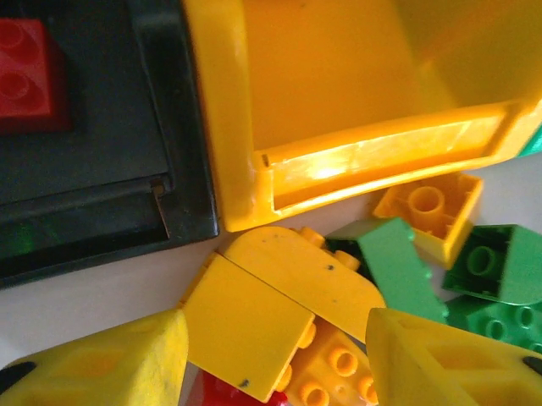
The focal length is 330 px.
- Is the open-top yellow rectangular plastic bin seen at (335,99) right of the gripper or left of it?
- Right.
- Is the red Lego brick seen at (32,78) right of the gripper or left of it?
- Left.
- To have my jaws aim straight at the red Lego brick seen at (32,78), which way in my camera view: up or down?
- Up.
- Does the TCP fall short of the red Lego brick seen at (32,78) after 0.8 inches along its heading? True or false?
- True.
- How far in front of the end effector tip, along its axis, is the open-top yellow rectangular plastic bin?
- 3.3 inches.
